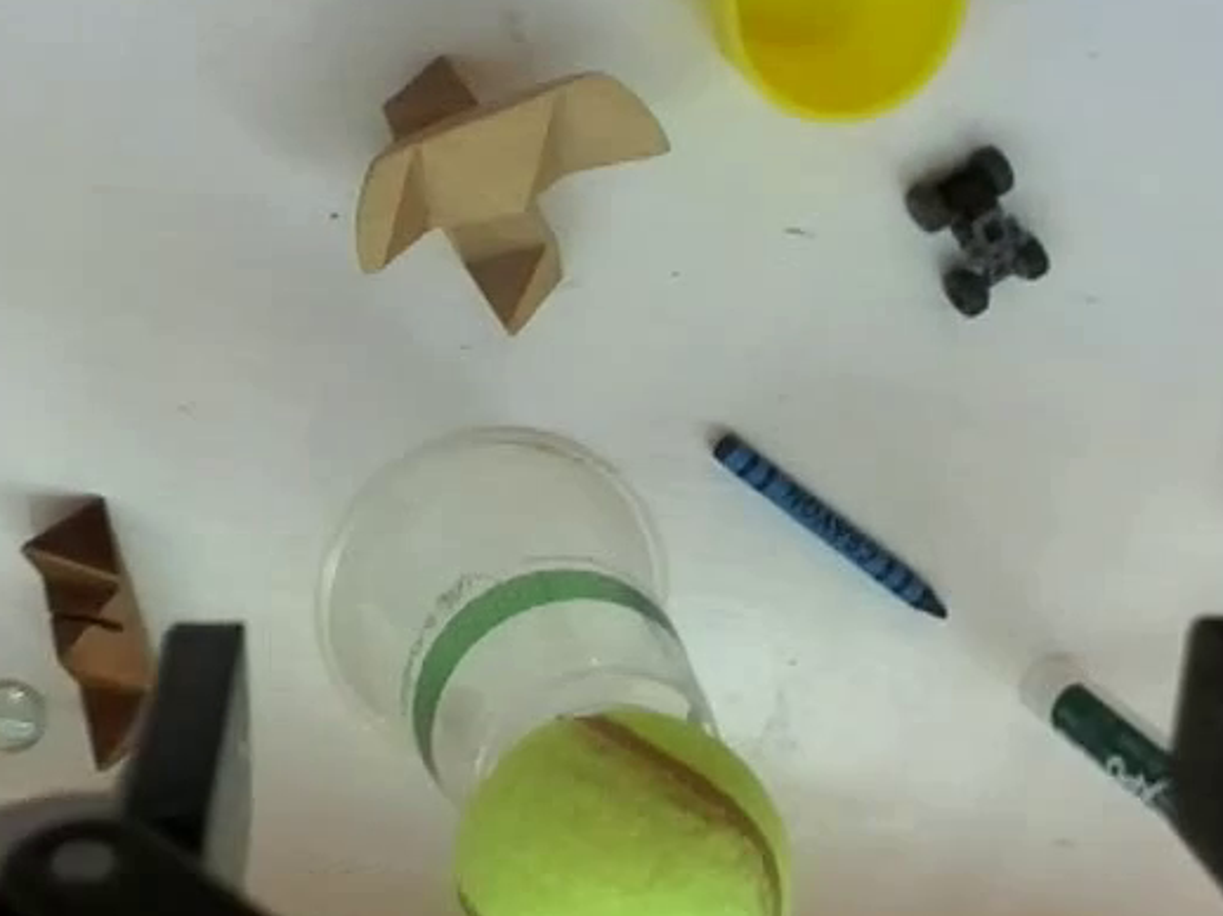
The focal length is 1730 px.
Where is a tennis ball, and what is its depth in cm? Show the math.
Pixel: (622, 860)
Opposite edges: (456, 879), (787, 879)
Apparent span = 787 - 456 = 331 px
Physical span ≈ 5.9 cm
Depth = focal length · physical span / apparent span = 1730 · 5.9 / 331 = 30.8 cm
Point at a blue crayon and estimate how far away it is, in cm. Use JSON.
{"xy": [735, 454], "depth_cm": 45.1}
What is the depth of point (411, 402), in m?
0.438
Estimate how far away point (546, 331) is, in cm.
43.9
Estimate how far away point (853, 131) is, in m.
0.436
